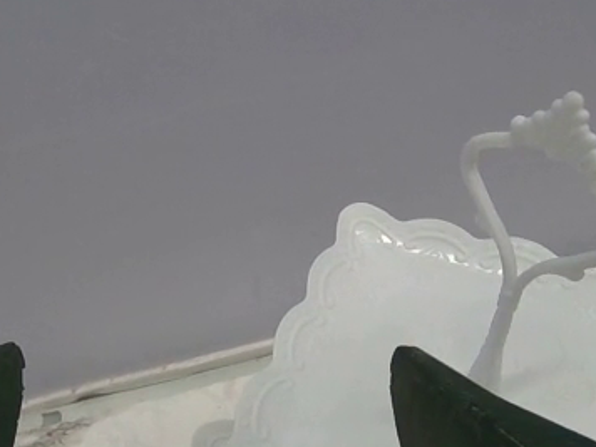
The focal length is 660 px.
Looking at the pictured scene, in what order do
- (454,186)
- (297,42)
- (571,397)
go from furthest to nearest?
(454,186) > (297,42) > (571,397)

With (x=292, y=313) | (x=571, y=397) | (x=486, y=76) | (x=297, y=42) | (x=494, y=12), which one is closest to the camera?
(x=571, y=397)

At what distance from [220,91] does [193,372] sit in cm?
25.4

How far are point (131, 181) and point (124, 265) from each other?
0.244ft

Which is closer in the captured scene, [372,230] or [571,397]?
[571,397]

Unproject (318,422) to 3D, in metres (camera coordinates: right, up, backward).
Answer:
(0.007, -0.069, -0.225)

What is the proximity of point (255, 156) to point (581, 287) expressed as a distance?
23.0 centimetres

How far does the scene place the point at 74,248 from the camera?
1.427 feet

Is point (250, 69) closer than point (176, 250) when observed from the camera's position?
Yes

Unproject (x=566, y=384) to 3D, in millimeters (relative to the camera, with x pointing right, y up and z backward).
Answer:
(93, -56, -234)

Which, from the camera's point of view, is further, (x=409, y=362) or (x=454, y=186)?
(x=454, y=186)

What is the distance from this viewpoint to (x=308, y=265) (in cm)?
51.5

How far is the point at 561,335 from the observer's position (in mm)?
246

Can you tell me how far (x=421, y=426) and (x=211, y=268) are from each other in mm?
373

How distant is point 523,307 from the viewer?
256 millimetres

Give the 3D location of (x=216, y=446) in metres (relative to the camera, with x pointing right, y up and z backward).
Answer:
(-0.028, -0.076, -0.217)

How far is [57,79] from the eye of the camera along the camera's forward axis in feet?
1.164

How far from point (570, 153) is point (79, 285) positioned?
377 mm

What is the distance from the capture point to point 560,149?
15.8 centimetres

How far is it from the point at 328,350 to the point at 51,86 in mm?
221

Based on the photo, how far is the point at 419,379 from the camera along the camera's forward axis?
127 millimetres

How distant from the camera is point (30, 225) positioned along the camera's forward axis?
0.410 meters

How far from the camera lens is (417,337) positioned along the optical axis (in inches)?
9.87
